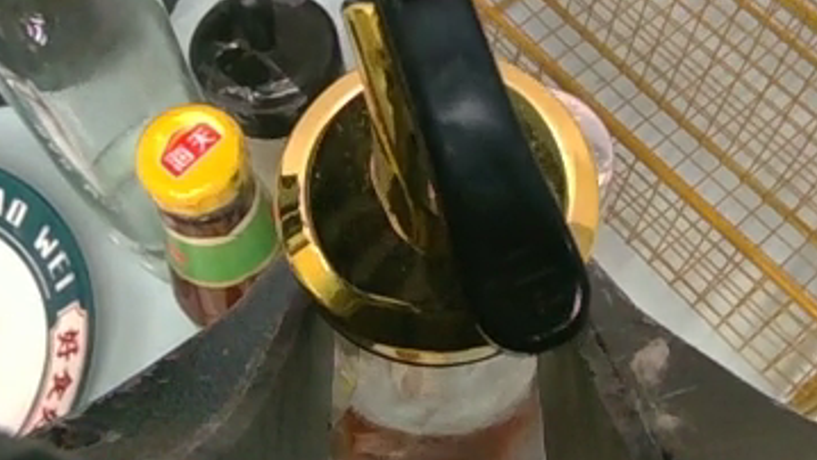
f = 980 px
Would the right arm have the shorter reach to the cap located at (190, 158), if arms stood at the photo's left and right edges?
no
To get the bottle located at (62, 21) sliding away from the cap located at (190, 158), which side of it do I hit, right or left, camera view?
right
